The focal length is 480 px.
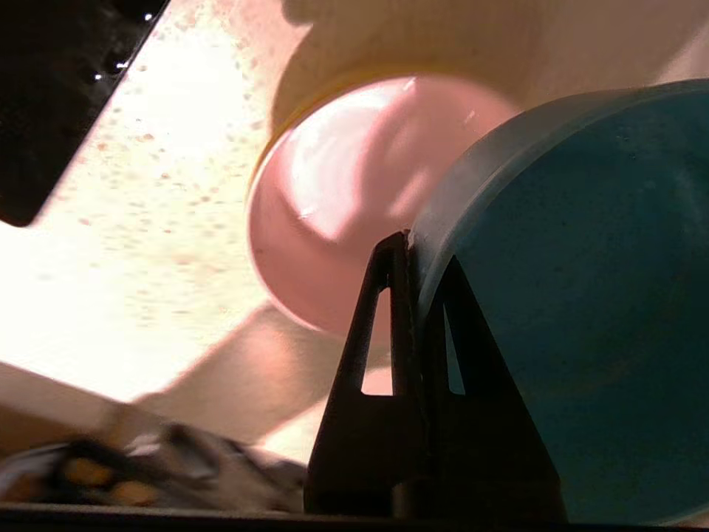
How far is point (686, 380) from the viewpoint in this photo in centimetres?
14.8

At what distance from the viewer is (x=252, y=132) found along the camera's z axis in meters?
0.215

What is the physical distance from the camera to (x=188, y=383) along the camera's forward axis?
12.17 inches

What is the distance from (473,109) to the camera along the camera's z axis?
213 millimetres

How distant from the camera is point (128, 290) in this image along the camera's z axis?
0.848 ft

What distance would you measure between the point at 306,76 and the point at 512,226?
110 millimetres

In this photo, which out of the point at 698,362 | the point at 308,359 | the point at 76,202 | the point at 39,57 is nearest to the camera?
the point at 698,362

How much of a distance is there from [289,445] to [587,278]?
0.276 meters

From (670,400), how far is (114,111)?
232mm

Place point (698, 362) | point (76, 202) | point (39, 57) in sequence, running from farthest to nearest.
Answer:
point (76, 202) → point (39, 57) → point (698, 362)

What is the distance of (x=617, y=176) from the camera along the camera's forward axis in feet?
0.485

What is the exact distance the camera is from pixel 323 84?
206 mm

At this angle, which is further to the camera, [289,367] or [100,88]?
[289,367]

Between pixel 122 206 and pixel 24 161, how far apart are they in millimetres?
42

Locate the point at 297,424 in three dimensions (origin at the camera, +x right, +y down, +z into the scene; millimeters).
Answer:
(-42, 116, 351)

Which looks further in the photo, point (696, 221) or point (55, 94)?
point (55, 94)

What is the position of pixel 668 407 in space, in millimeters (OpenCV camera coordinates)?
(99, 45, 148)

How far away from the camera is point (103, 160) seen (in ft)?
0.702

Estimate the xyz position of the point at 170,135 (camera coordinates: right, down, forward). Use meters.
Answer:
(-0.080, -0.057, 0.211)

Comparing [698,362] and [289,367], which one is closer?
[698,362]

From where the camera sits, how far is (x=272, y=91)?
205 millimetres

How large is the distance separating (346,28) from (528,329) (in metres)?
0.136

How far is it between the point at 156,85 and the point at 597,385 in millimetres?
203
